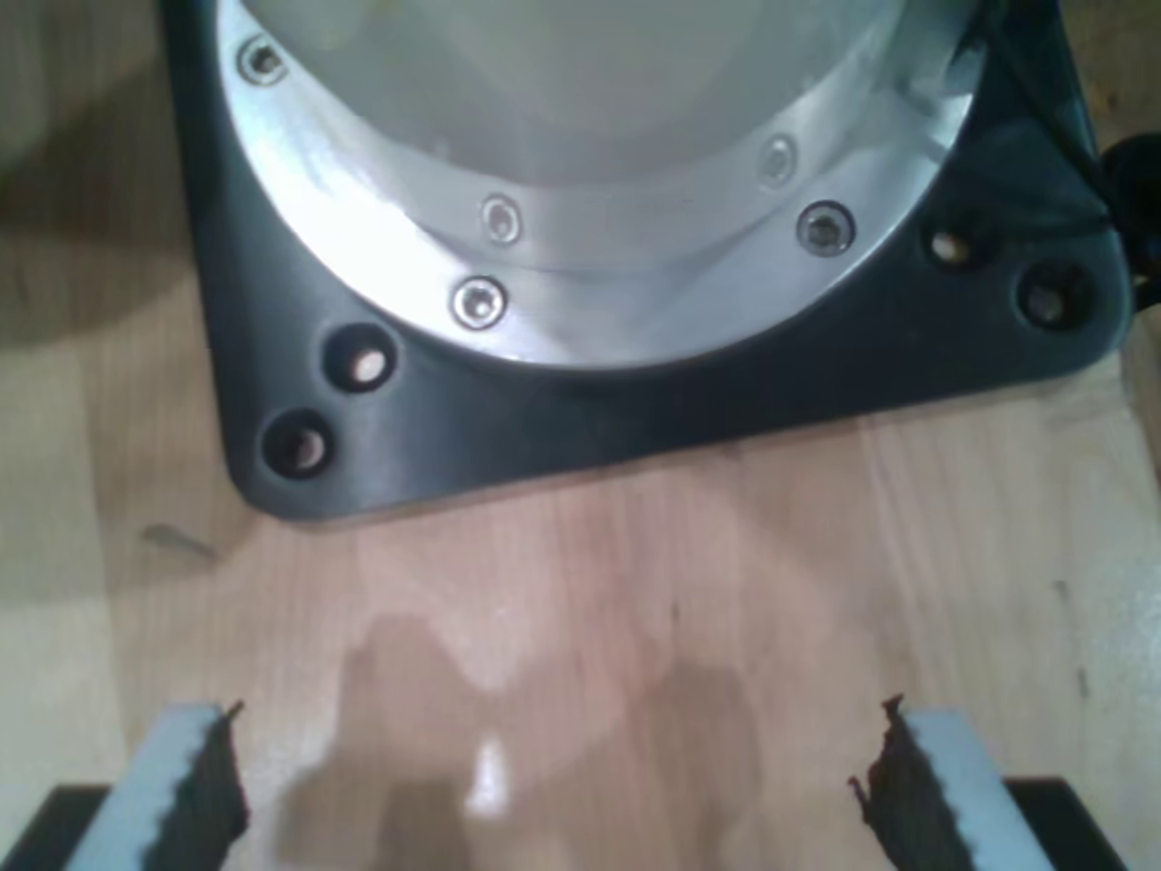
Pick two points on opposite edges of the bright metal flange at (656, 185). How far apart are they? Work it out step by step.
Real span ≈ 10.2 cm
Edges: (262, 185), (927, 185)
Apparent span = 927 - 262 = 665 px
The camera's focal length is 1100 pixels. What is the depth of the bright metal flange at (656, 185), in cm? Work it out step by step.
Distance from the camera = focal length * real span / apparent span = 1100 * 10.2 / 665 = 16.9 cm
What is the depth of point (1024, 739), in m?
0.17
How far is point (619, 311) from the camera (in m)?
0.17
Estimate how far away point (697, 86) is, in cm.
12.0
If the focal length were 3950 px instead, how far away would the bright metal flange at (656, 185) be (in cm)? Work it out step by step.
Distance from the camera = focal length * real span / apparent span = 3950 * 10.2 / 665 = 60.6 cm
